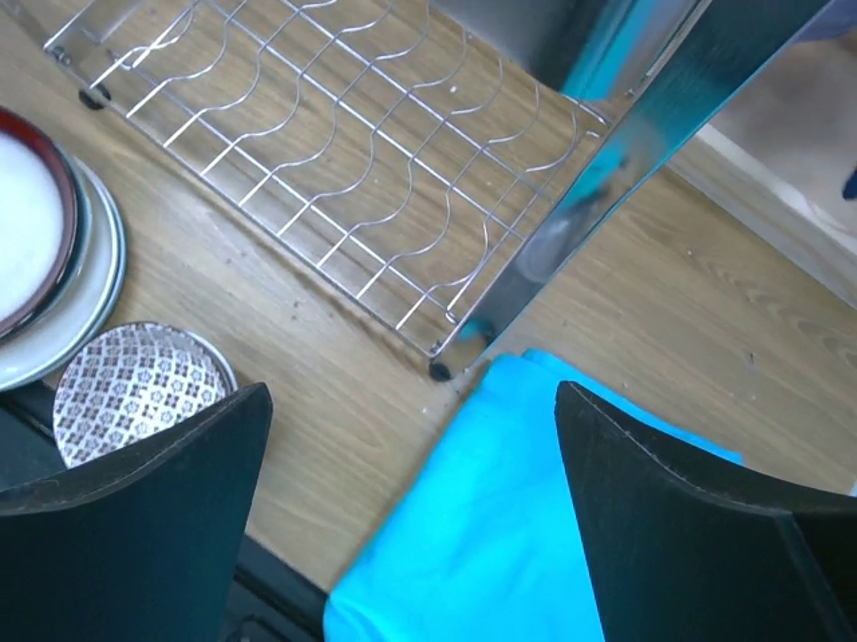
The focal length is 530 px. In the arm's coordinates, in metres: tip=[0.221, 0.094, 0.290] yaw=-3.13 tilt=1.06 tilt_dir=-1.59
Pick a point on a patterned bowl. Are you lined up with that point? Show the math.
Patterned bowl: at (134, 388)
Going straight down, the gripper lands at: (403, 412)
Offset right in the image ≈ -0.195 m
Offset up in the image ≈ 0.017 m
Image right, in the arm's axes = (cos(yaw), sin(yaw)) = (cos(-3.13), sin(-3.13)) = (-1.000, -0.012)
Image up, in the arm's axes = (-sin(yaw), cos(yaw)) = (0.012, -1.000)
Move = offset right * image right + offset up * image up = -0.195 * (-1.000, -0.012) + 0.017 * (0.012, -1.000) = (0.195, -0.015) m
New position = tip + move = (0.221, 0.094) + (0.195, -0.015) = (0.416, 0.079) m
Length of the move = sqrt(0.195^2 + (-0.015)^2) = 0.196 m
Lined up (within 0.02 m)? 0.196 >= 0.02, so no
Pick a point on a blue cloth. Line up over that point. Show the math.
Blue cloth: at (469, 535)
Going straight down, the gripper lands at: (403, 412)
Offset right in the image ≈ 0.048 m
Offset up in the image ≈ -0.090 m
Image right, in the arm's axes = (cos(yaw), sin(yaw)) = (cos(-3.13), sin(-3.13)) = (-1.000, -0.012)
Image up, in the arm's axes = (-sin(yaw), cos(yaw)) = (0.012, -1.000)
Move = offset right * image right + offset up * image up = 0.048 * (-1.000, -0.012) + (-0.090) * (0.012, -1.000) = (-0.049, 0.089) m
New position = tip + move = (0.221, 0.094) + (-0.049, 0.089) = (0.172, 0.183) m
Length of the move = sqrt((-0.049)^2 + 0.089^2) = 0.102 m
Lined up before moving (within 0.02 m)? 0.102 >= 0.02, so no
